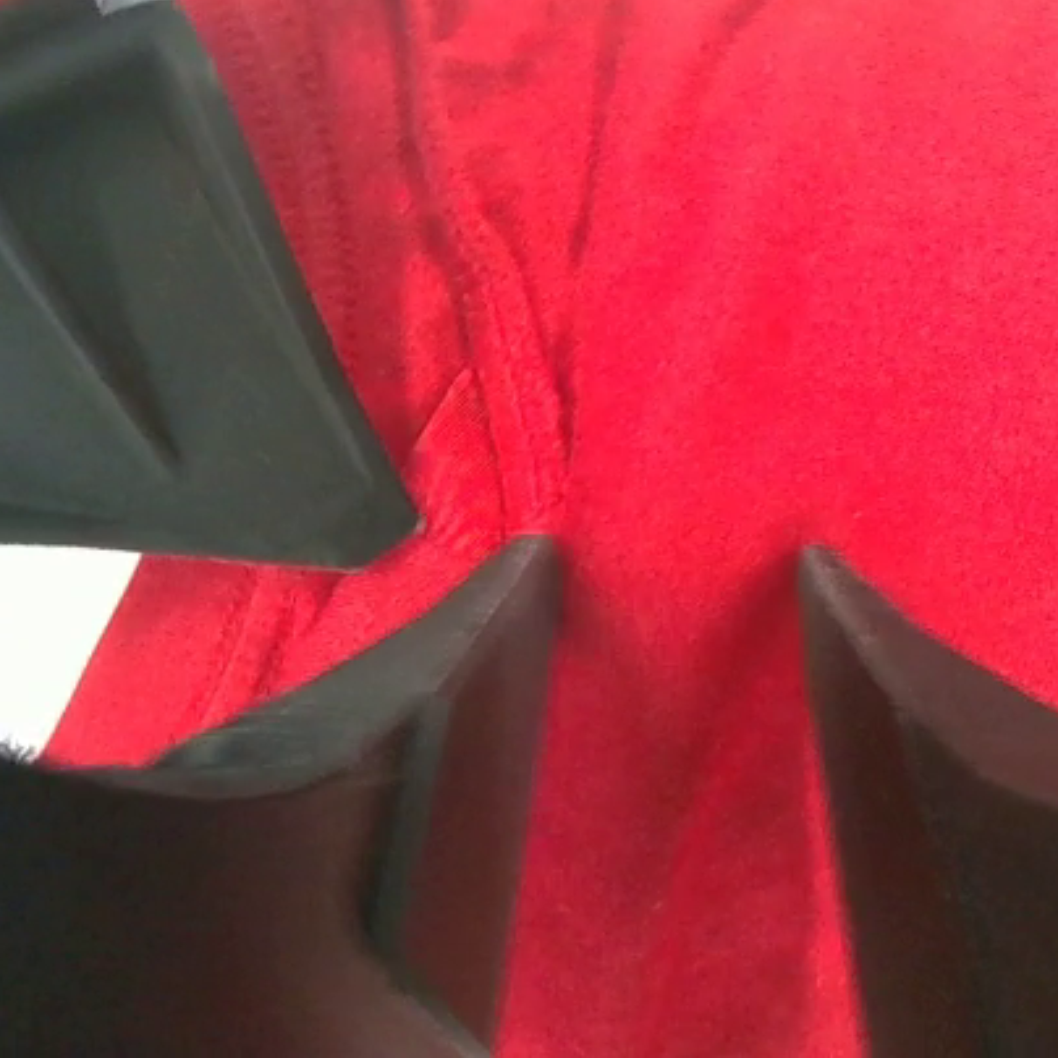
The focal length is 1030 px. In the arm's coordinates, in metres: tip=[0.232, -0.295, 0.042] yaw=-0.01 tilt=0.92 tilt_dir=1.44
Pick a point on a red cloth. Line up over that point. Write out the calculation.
Red cloth: pixel (1004, 208)
Going straight down, the gripper lands at: (669, 563)
Error right in the image ≈ 0.048 m
Error up in the image ≈ 0.051 m
Image right, in the arm's axes = (cos(yaw), sin(yaw)) = (cos(-0.01), sin(-0.01)) = (1.000, -0.010)
Image up, in the arm's axes = (-sin(yaw), cos(yaw)) = (0.010, 1.000)
Move = error right × image right + error up × image up = 0.048 × (1.000, -0.010) + 0.051 × (0.010, 1.000) = (0.049, 0.051) m
Target = tip + move = (0.232, -0.295) + (0.049, 0.051) = (0.281, -0.244) m
Length of the move = √(0.049² + 0.051²) = 0.071 m
Already lined up (within 0.02 m)? 0.071 ≥ 0.02, so no
